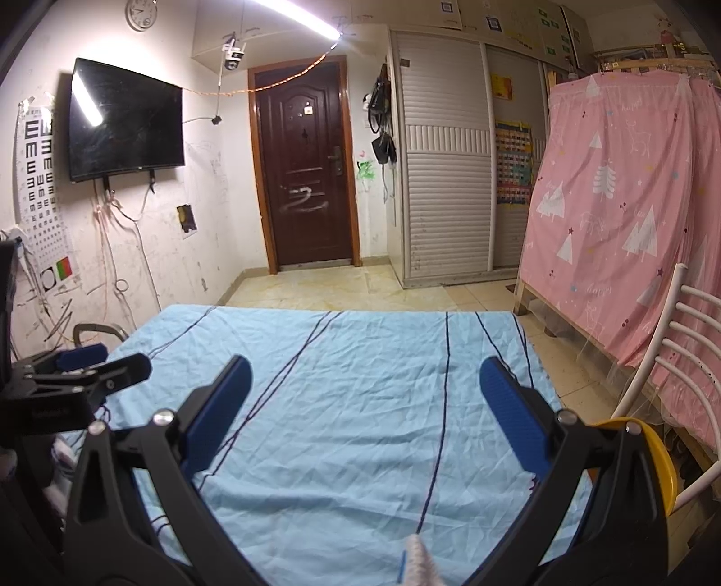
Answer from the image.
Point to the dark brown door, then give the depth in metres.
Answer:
(307, 180), 2.40 meters
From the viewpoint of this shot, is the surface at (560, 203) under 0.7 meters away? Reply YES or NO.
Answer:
NO
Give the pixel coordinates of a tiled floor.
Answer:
(316, 289)
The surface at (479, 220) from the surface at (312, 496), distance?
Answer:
My estimate is 2.15 meters.
